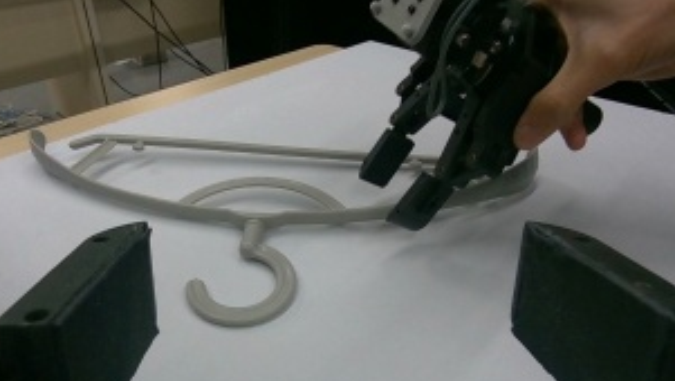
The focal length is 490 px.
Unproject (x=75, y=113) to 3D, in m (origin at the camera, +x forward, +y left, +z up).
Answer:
(1.802, 1.015, 0.300)

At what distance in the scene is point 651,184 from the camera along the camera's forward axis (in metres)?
0.398

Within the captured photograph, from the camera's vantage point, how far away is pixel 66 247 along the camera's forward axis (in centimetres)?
30.1

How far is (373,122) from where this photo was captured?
47.9 cm

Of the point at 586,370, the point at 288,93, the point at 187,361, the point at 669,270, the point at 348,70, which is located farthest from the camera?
the point at 348,70

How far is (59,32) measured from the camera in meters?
1.452

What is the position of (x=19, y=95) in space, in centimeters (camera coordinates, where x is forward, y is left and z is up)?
(199.2, 137.7, 41.5)

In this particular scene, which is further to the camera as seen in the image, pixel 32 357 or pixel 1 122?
pixel 1 122

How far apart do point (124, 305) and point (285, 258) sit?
0.214m

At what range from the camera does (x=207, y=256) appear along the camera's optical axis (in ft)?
0.988

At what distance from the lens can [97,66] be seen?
1.569m

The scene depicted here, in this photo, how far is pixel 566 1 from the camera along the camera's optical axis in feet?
0.917

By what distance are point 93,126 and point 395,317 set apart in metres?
0.399

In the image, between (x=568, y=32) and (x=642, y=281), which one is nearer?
(x=642, y=281)

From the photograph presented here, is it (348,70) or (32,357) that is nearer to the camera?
(32,357)

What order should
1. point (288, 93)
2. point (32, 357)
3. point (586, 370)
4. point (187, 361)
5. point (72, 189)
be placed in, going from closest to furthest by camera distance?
point (32, 357) → point (586, 370) → point (187, 361) → point (72, 189) → point (288, 93)

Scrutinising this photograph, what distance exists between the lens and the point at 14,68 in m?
1.404

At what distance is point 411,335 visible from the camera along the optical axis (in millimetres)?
257

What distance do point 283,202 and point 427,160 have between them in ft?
0.402

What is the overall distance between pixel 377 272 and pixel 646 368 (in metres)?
0.228

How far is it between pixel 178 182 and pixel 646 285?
345 mm

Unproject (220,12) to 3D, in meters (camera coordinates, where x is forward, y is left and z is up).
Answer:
(1.822, 0.442, 0.670)

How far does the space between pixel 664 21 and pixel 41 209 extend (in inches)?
15.68
